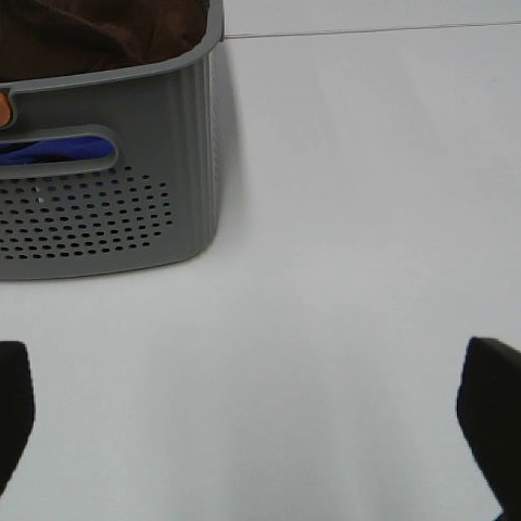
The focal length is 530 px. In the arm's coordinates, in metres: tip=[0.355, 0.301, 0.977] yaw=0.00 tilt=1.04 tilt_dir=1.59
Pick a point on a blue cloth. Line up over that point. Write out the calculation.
Blue cloth: at (22, 152)
Where the gripper would land: below the picture
Offset right in the picture ≈ -0.146 m
Offset up in the picture ≈ 0.213 m
Picture right, in the arm's axes = (cos(yaw), sin(yaw)) = (cos(0.00), sin(0.00)) = (1.000, 0.000)
Picture up, in the arm's axes = (-sin(yaw), cos(yaw)) = (0.000, 1.000)
Move = offset right × picture right + offset up × picture up = -0.146 × (1.000, 0.000) + 0.213 × (0.000, 1.000) = (-0.146, 0.213) m
Target = tip + move = (0.355, 0.301) + (-0.146, 0.213) = (0.209, 0.514) m
Distance to move = √((-0.146)² + 0.213²) = 0.258 m
Lined up to begin with (within 0.02 m)? 0.258 ≥ 0.02, so no
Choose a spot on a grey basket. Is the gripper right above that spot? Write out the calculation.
Grey basket: at (65, 217)
Where the gripper would land: below the picture
Offset right in the picture ≈ -0.129 m
Offset up in the picture ≈ 0.200 m
Picture right, in the arm's axes = (cos(yaw), sin(yaw)) = (cos(0.00), sin(0.00)) = (1.000, 0.000)
Picture up, in the arm's axes = (-sin(yaw), cos(yaw)) = (0.000, 1.000)
Move = offset right × picture right + offset up × picture up = -0.129 × (1.000, 0.000) + 0.200 × (0.000, 1.000) = (-0.129, 0.200) m
Target = tip + move = (0.355, 0.301) + (-0.129, 0.200) = (0.226, 0.501) m
Distance to move = √((-0.129)² + 0.200²) = 0.238 m
Lined up (within 0.02 m)? 0.238 ≥ 0.02, so no
